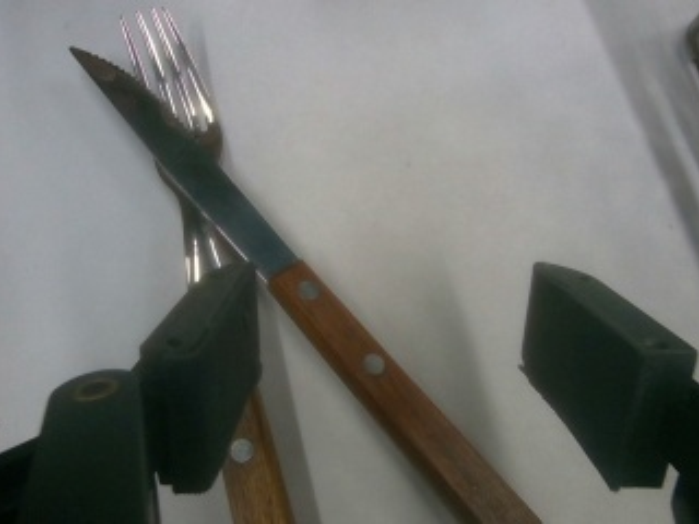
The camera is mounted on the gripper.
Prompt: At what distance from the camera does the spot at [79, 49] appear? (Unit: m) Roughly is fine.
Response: About 0.16 m

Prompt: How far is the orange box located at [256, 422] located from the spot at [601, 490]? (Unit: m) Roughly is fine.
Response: No orange box in view

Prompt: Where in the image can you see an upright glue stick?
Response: Not found

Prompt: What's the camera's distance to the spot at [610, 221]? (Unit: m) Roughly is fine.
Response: About 0.15 m

